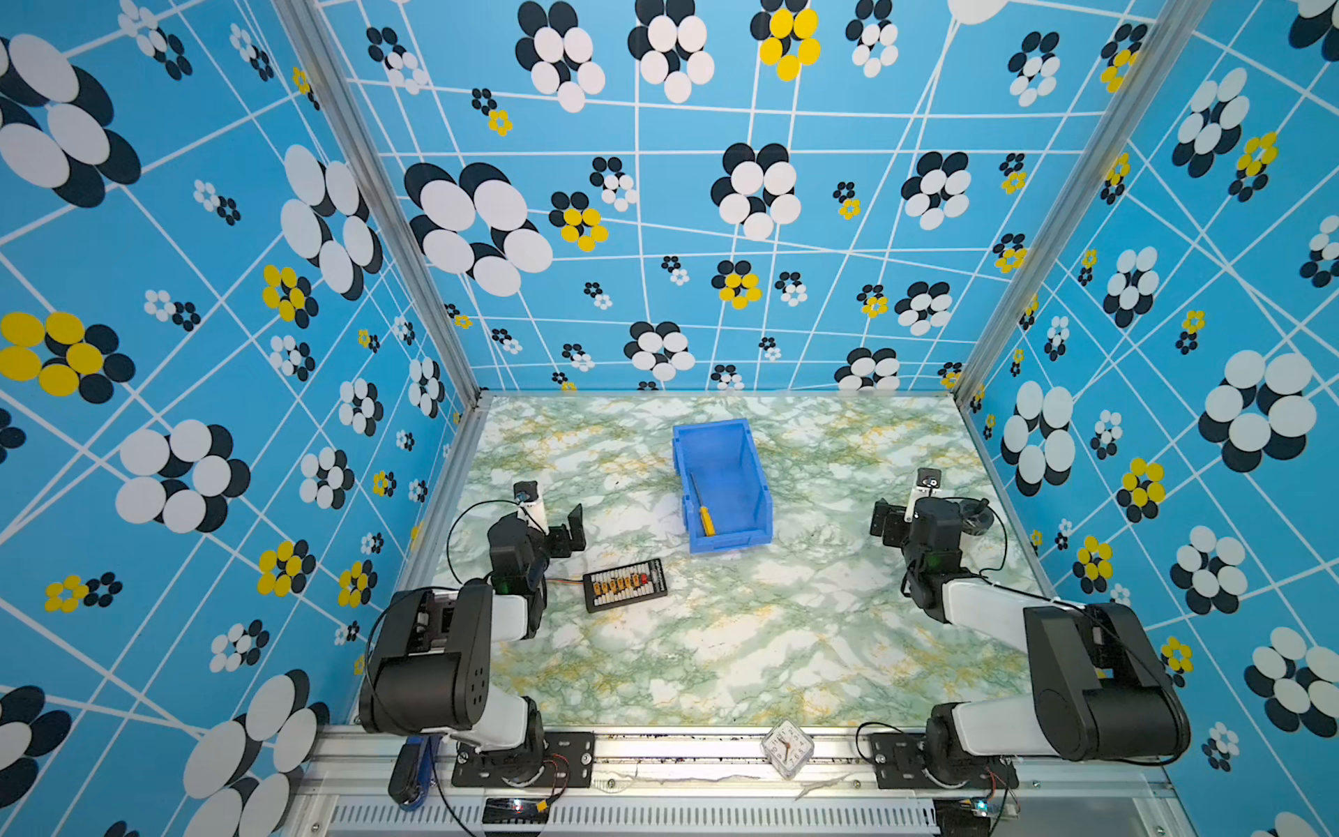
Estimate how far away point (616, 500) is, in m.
1.044
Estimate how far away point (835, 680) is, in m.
0.824
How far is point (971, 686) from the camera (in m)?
0.816
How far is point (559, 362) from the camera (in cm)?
119.7
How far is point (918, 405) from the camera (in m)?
1.199
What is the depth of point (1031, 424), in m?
1.028
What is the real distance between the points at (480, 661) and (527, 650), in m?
0.401
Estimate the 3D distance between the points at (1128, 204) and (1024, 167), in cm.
16.3
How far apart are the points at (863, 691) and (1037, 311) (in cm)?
78.9
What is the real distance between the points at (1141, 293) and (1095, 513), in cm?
35.8
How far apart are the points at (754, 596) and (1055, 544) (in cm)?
57.4
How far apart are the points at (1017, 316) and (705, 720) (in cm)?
98.0
